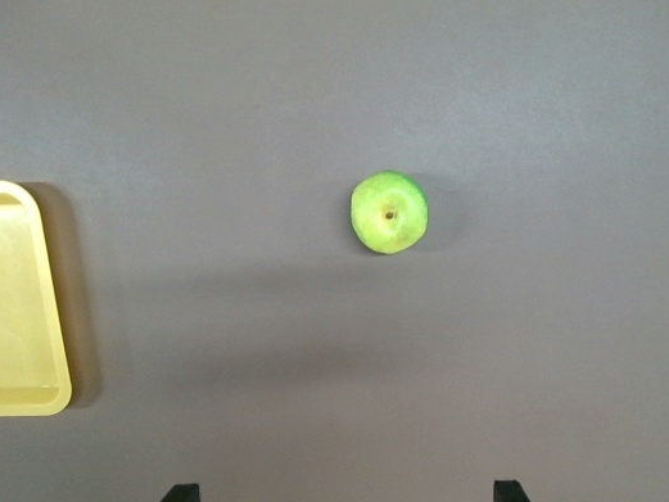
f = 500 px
[INFO] width across the green apple: 0.072 meters
